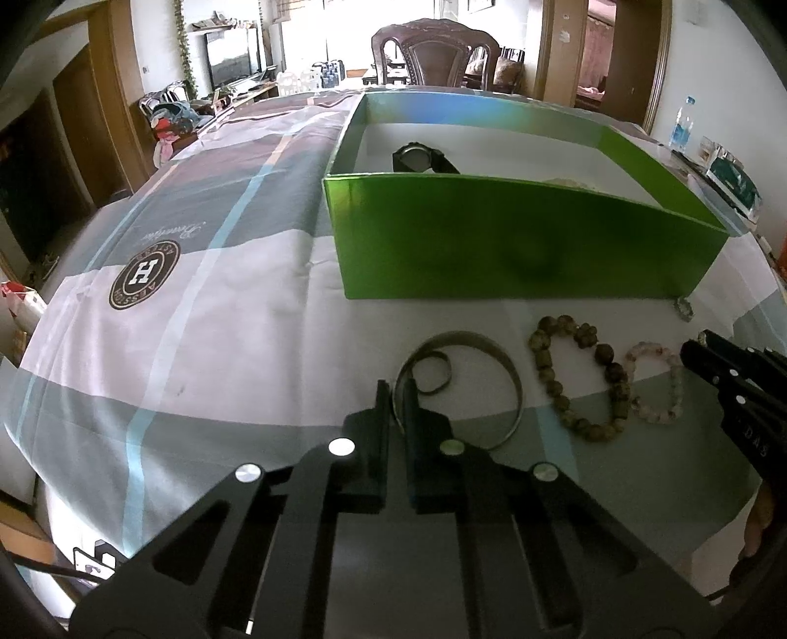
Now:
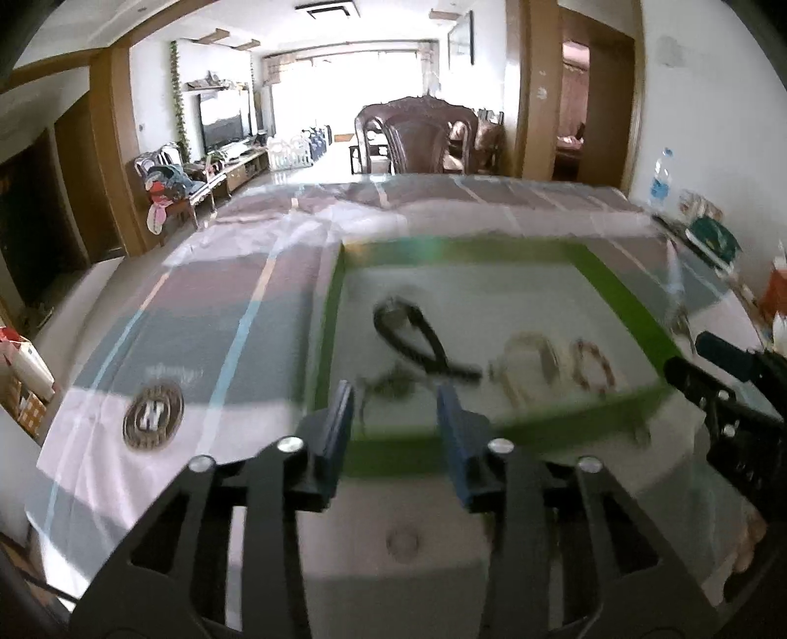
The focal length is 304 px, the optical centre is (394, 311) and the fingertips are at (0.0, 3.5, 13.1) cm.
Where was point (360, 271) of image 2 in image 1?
[382, 125]
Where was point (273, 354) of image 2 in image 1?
[284, 197]
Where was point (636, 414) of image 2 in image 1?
[676, 287]
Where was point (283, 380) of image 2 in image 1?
[294, 214]
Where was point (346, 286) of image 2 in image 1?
[367, 136]
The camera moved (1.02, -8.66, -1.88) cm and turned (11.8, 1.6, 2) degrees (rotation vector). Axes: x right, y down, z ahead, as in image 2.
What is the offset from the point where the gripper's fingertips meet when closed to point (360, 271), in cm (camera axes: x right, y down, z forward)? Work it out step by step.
In image 1: (382, 125)
Lens distortion: too large to triangulate
Estimated depth ≈ 31.1 cm
Right of the camera = (x - centre x) * depth / focal length = (360 - 394) * 31.1 / 304 = -3.5 cm
Down from the camera = (y - centre y) * depth / focal length = (271 - 311) * 31.1 / 304 = -4.1 cm
Offset = (right, down, depth) - fingertips = (-3.5, -4.1, 31.1) - (0.0, 3.5, 13.1) = (-3.5, -7.6, 18.0) cm
Would closing now pinch that exact spot? no
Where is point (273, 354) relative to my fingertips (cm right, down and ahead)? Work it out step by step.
In image 1: (284, 197)
Lens distortion: too large to triangulate
Estimated depth ≈ 27.3 cm
Right of the camera ≈ -11.6 cm
Down from the camera ≈ 4.1 cm
Offset = (right, down, depth) - fingertips = (-11.6, 4.1, 27.3) - (0.0, 3.5, 13.1) = (-11.6, 0.6, 14.2) cm
Would closing now pinch that exact spot? no
